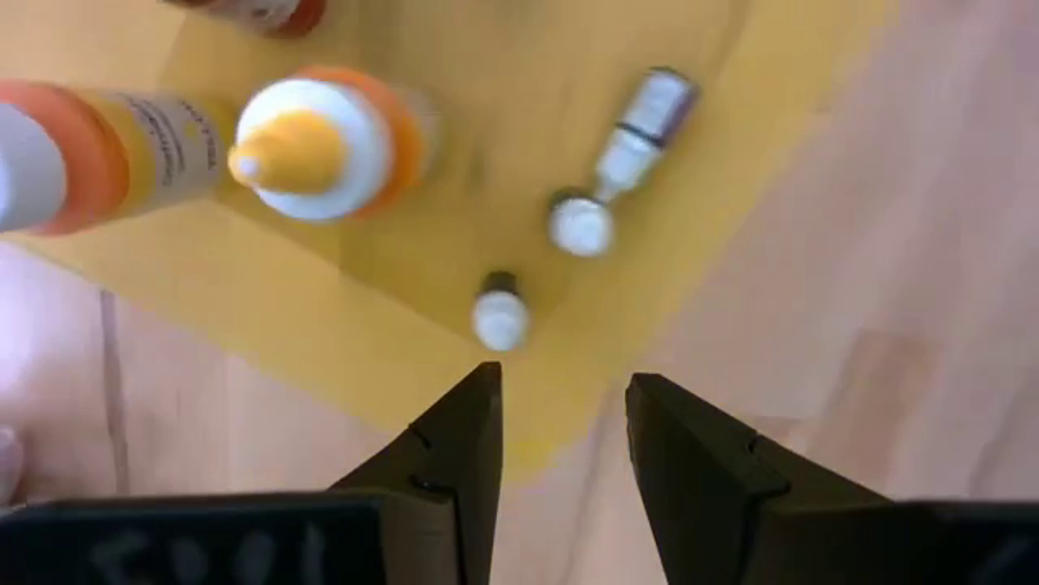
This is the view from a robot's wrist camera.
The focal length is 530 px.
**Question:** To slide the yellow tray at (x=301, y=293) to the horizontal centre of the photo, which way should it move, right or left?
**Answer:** Right

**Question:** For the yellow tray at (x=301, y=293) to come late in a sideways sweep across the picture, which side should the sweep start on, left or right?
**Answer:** Right

